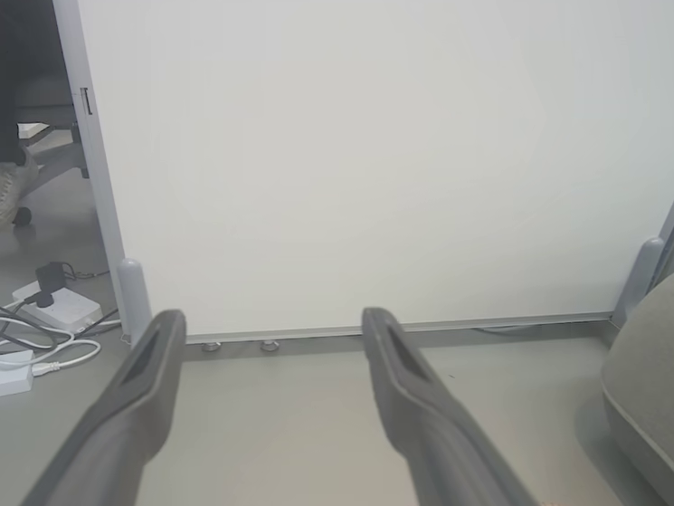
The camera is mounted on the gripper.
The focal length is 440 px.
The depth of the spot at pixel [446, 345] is 95.6 centimetres.
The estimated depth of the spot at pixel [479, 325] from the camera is 92.1 centimetres.
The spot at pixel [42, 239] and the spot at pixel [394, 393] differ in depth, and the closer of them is the spot at pixel [394, 393].
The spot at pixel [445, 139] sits 72.3 centimetres from the camera.
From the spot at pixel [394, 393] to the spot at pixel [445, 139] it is 68.7 centimetres.
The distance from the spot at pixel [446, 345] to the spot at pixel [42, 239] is 127.0 centimetres.
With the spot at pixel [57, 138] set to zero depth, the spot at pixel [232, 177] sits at -103.0 centimetres.
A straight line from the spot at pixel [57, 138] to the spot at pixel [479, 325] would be 174.1 centimetres long.
